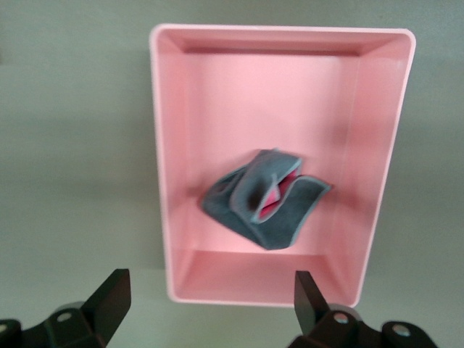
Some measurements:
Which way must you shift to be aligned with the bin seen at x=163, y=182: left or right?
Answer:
The answer is left.
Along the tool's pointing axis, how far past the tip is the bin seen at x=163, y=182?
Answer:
About 14.9 cm, forward only.
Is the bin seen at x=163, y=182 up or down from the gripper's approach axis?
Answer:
It's up in the gripper's frame.
